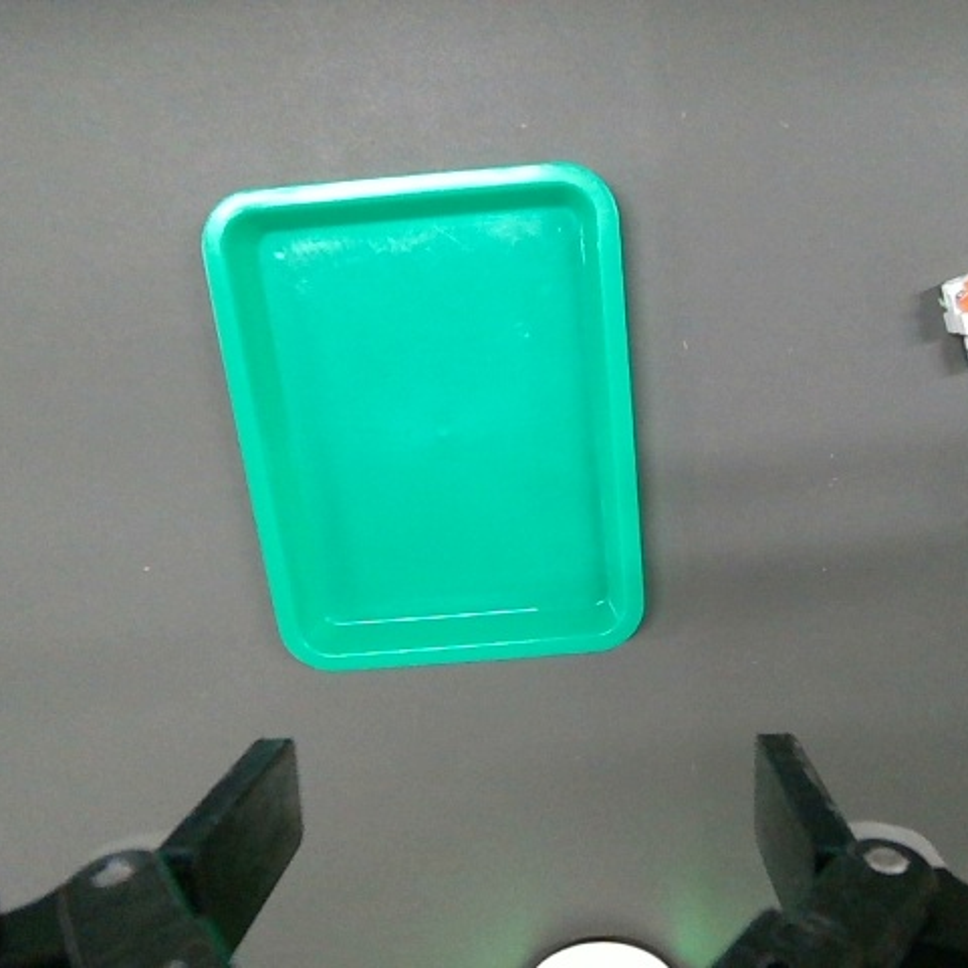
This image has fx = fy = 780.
1. What is the forward (approach-axis) distance from the jaw tips to the green tray seen at (414,188)?
345 mm
2. What side-to-side motion aligns the claw with the green tray seen at (414,188)?
left by 93 mm
3. wrist cam says up or down from the gripper axis for the green tray seen at (414,188)?
up
